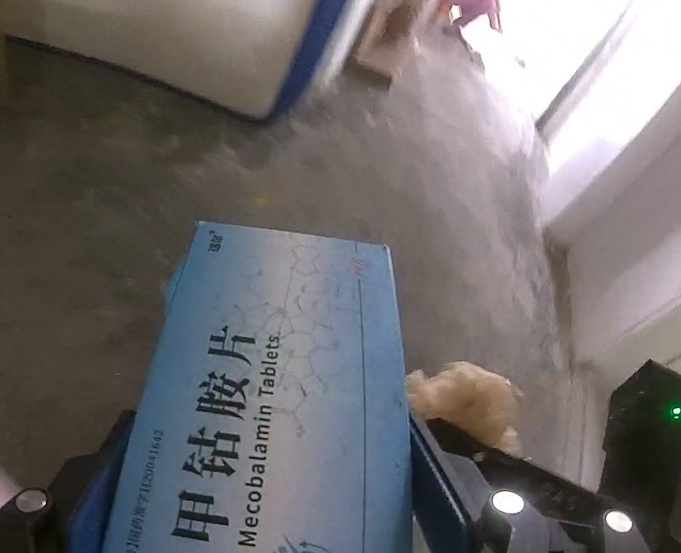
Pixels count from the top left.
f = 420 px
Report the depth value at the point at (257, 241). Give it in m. 0.135
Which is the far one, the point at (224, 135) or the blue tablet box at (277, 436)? point at (224, 135)
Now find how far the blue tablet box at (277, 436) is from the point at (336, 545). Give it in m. 0.030
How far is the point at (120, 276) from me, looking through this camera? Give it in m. 0.665
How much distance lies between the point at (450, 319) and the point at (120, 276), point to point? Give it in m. 0.703
